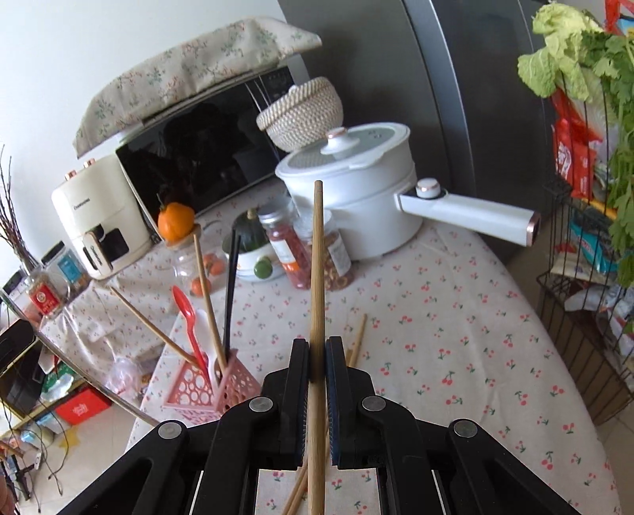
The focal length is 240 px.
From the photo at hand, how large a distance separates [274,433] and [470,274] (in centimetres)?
39.4

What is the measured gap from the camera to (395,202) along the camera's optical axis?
1.413 feet

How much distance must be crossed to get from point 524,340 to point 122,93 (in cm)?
81.6

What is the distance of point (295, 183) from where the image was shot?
17.14 inches

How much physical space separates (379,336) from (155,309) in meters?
0.627

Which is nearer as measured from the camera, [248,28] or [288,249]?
[288,249]

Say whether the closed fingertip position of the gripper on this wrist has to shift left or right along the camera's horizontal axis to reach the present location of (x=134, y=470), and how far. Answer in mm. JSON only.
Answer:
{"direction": "left", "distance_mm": 47}

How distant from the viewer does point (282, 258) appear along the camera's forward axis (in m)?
0.466

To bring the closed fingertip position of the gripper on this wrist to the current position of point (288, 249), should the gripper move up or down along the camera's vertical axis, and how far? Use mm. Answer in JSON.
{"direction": "up", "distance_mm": 63}

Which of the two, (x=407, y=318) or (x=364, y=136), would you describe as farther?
(x=364, y=136)

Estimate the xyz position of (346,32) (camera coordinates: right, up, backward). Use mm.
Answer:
(71, 602, -578)

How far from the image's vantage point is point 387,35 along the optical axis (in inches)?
19.21

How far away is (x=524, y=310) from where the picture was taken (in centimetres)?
30.3

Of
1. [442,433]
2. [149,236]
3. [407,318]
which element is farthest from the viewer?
[149,236]

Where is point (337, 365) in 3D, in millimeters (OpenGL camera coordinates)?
(7, -36, -101)

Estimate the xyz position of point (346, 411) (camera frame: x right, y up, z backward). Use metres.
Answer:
(0.008, -0.043, -0.079)

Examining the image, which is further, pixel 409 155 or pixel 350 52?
pixel 350 52

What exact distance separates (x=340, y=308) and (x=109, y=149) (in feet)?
2.830

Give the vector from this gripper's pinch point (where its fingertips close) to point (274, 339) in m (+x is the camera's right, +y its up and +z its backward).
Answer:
(-0.068, -0.073, -0.302)

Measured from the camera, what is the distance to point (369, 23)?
50.1 centimetres

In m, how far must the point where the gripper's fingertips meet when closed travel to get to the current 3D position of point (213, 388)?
0.220

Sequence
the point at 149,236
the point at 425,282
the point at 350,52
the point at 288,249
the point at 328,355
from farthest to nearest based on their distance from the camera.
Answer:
the point at 149,236 > the point at 350,52 > the point at 288,249 > the point at 425,282 > the point at 328,355

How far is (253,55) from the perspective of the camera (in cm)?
51.9

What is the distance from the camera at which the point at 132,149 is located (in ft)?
1.704

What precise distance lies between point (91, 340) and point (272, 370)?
65.1 centimetres

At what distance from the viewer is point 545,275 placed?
0.427 m

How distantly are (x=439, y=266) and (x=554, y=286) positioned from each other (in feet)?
0.785
